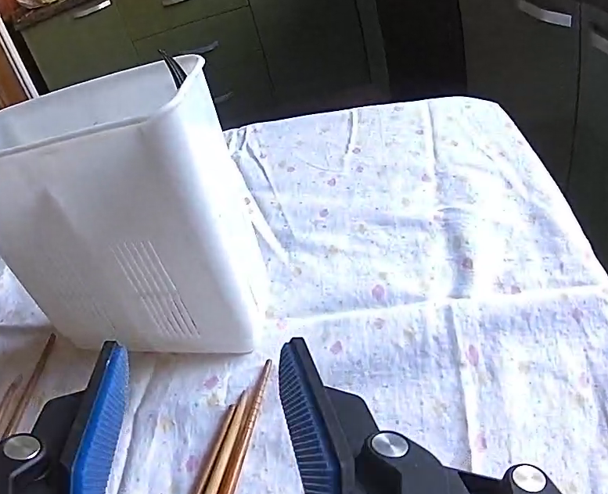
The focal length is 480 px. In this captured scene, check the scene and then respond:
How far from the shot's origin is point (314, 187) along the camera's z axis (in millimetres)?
386

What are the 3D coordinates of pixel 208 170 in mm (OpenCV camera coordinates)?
(-40, -33, 202)

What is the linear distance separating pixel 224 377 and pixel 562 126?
687mm

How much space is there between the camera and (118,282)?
0.775 feet

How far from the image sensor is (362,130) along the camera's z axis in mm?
438

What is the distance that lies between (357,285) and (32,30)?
1.802 meters

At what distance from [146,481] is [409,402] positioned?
0.141 m

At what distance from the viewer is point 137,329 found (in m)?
0.266

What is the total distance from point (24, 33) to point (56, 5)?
173mm

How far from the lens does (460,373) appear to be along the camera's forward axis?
9.48 inches

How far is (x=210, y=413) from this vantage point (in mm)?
247

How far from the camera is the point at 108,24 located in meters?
1.568

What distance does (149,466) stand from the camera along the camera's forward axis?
8.93 inches

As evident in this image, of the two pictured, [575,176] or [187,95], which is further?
[575,176]

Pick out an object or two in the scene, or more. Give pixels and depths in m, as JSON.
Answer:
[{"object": "holder", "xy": [110, 226], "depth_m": 0.207}, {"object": "white floral cloth", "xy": [437, 272], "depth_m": 0.297}]

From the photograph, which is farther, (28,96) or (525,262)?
(28,96)

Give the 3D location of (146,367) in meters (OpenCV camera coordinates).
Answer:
(-0.094, 0.074, 0.276)

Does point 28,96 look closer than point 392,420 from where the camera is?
No
